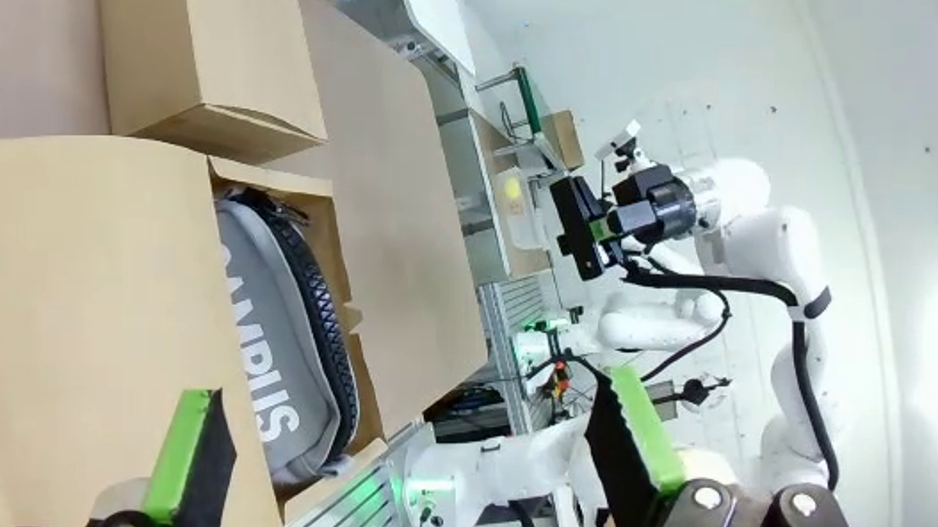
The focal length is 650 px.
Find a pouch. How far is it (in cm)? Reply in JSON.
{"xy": [276, 346], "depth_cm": 45.1}
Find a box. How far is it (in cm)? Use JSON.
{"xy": [61, 308], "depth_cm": 27.5}
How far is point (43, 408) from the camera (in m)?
0.250
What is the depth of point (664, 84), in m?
3.119
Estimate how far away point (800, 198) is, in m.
2.816
